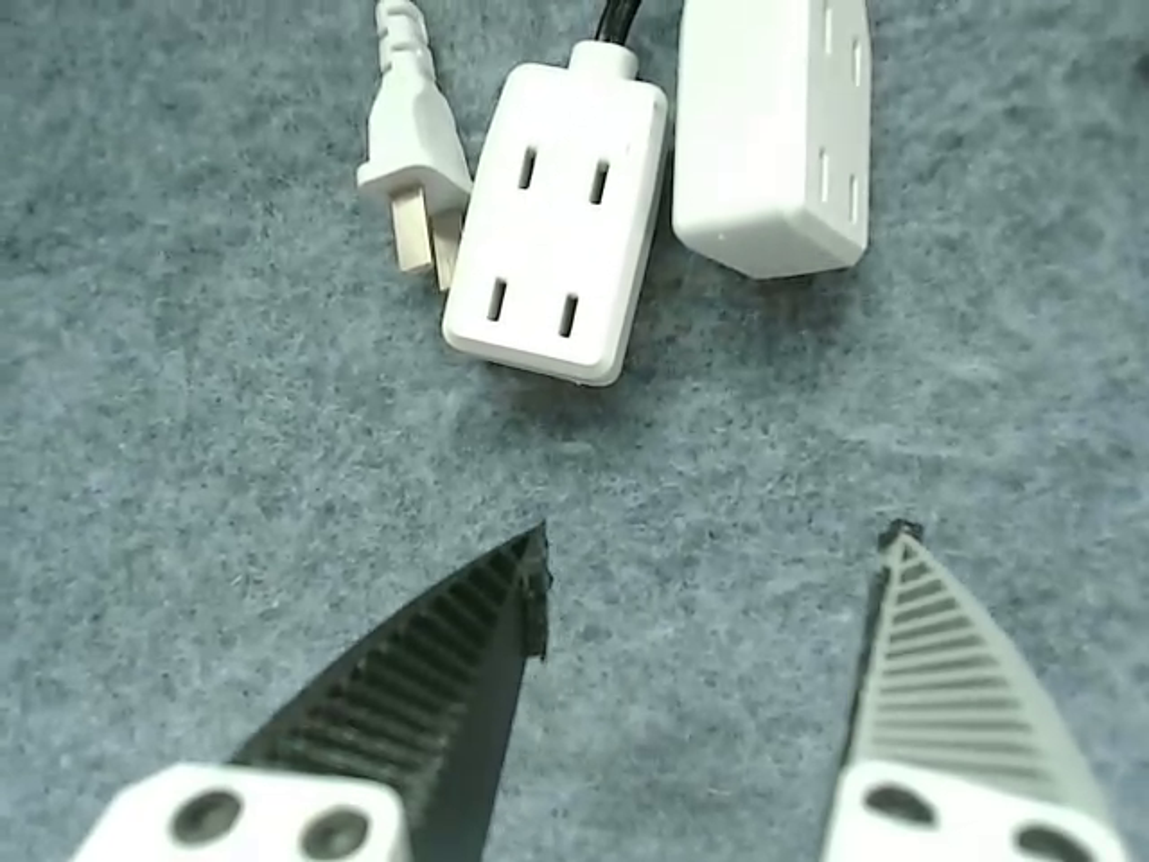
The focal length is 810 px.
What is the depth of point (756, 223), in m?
0.114
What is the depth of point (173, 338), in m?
0.165
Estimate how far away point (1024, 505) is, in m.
0.136
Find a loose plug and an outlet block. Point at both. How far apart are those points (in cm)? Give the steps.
Loose plug: pixel (417, 169), depth ≈ 13.3 cm
Outlet block: pixel (552, 227), depth ≈ 13.0 cm
Difference across the image ≈ 2.4 cm
Depth difference = 13.3 - 13.0 = 0.3 cm
Total distance = √(difference across the image² + depth difference²) = √(2.4² + 0.3²) = 2.4 cm
